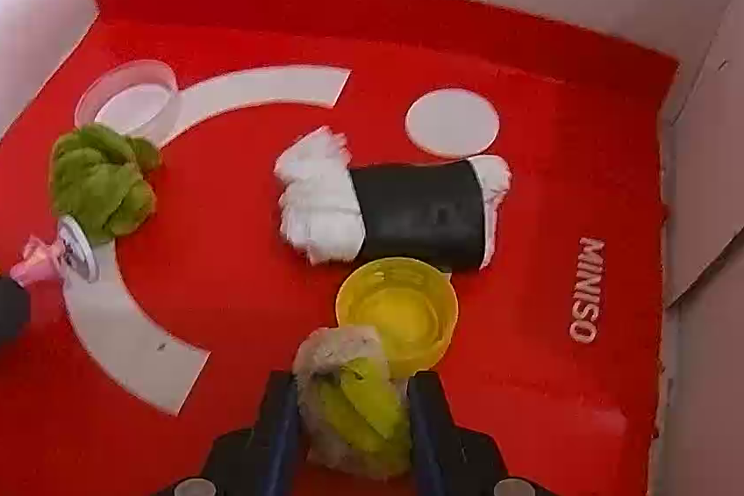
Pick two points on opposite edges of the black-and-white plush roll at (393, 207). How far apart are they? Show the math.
Actual size ~ 5.9 cm
Opposite edges: (284, 189), (495, 224)
Size in pixels = sqrt((495 - 284)**2 + (224 - 189)**2) = 214 px
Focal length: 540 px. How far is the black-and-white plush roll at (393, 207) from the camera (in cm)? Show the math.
Distance from the camera = focal length * actual size / size in pixels = 540 * 5.9 / 214 = 14.9 cm
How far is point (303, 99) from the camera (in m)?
0.194
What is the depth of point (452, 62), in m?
0.197
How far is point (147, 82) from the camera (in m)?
0.202
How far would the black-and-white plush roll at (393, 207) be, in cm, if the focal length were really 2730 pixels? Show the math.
Distance from the camera = focal length * actual size / size in pixels = 2730 * 5.9 / 214 = 75.3 cm
